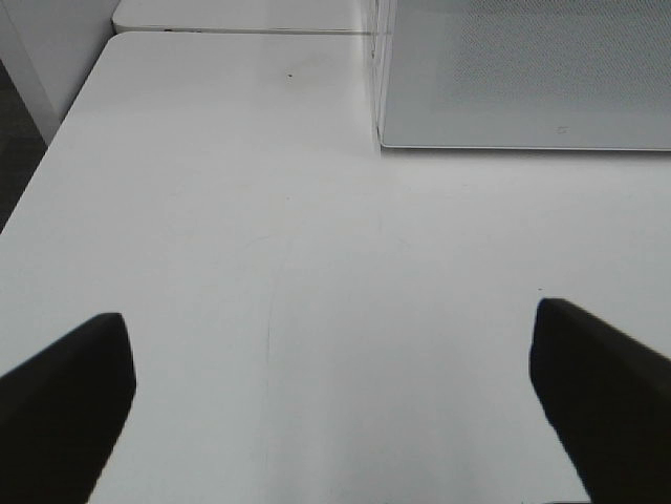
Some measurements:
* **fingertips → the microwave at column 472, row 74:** 40.0 cm.
